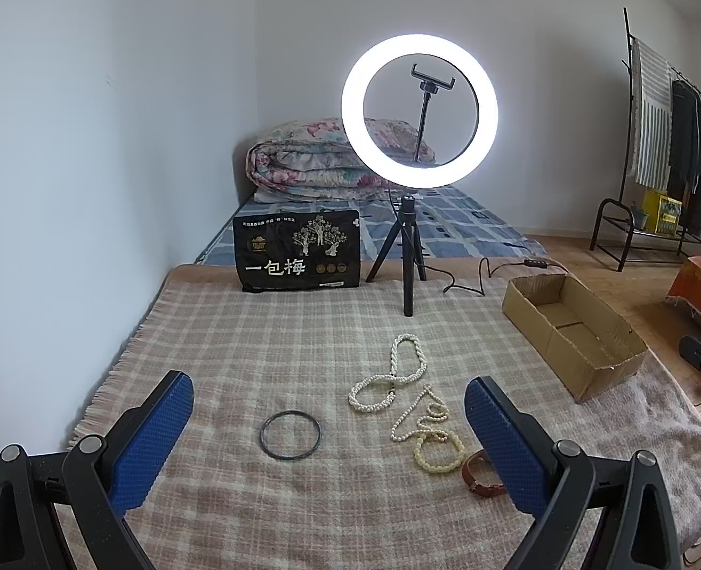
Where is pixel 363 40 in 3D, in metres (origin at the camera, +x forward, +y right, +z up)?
(1.353, 0.095, 1.256)

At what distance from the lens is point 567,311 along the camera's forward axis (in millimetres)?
552

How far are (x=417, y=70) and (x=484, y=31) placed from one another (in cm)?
153.2

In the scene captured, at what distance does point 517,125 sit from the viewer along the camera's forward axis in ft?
5.243

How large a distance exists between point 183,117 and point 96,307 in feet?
1.727

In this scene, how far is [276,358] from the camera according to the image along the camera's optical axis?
45.3cm

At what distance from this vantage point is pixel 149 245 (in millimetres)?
556

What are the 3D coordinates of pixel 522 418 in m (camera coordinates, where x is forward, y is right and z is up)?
(0.079, 0.050, -0.038)

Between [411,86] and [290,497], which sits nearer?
[290,497]

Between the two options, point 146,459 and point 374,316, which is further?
point 374,316

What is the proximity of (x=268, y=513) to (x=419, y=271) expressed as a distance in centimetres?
52.9

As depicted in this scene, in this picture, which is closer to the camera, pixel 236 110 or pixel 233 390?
pixel 233 390

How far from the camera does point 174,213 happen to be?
664 mm

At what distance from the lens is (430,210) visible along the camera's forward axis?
118.9 cm

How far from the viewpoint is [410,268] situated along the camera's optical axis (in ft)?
1.870

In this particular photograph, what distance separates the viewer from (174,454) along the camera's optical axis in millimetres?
293

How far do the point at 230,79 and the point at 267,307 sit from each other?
94.8 centimetres
